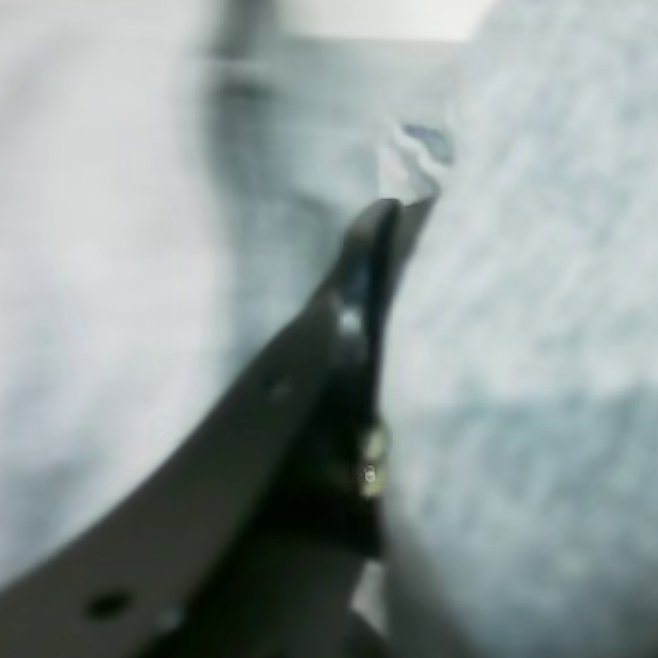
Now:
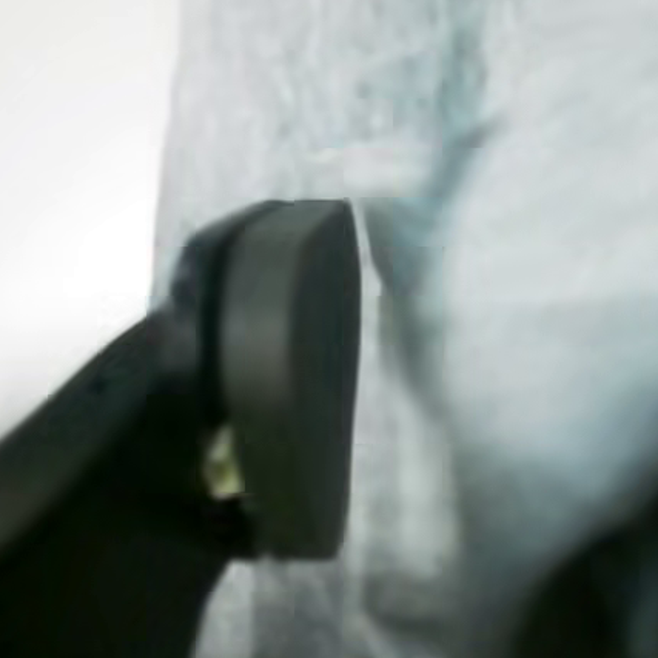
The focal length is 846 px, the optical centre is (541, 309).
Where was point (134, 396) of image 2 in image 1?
on the gripper
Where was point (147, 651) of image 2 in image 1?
on the gripper
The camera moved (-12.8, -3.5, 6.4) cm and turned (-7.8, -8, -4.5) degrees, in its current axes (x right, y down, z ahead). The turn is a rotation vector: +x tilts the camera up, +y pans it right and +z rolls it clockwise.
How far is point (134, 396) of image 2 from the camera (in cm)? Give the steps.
Same point in image 1: it moves with the camera, so can't triangulate
Depth by eye ~ 7.3 cm
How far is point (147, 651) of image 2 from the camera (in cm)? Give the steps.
Same point in image 1: it moves with the camera, so can't triangulate
Depth by eye ~ 7.2 cm
